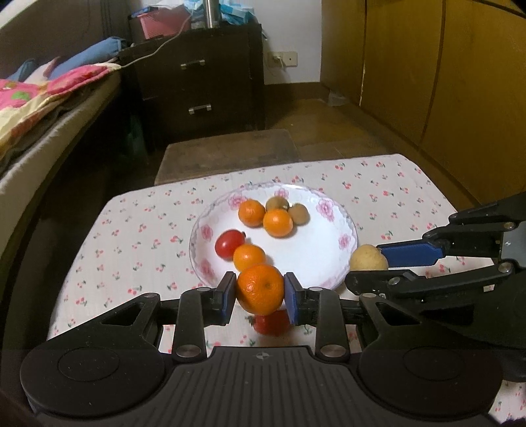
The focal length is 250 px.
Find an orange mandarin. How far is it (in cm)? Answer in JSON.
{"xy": [260, 288], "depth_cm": 14.2}
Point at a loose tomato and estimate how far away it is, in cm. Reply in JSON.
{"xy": [273, 324], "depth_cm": 20.6}
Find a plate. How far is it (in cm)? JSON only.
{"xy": [345, 241], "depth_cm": 26.4}
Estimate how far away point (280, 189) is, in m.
0.333
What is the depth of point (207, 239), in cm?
28.7
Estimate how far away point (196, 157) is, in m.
0.468
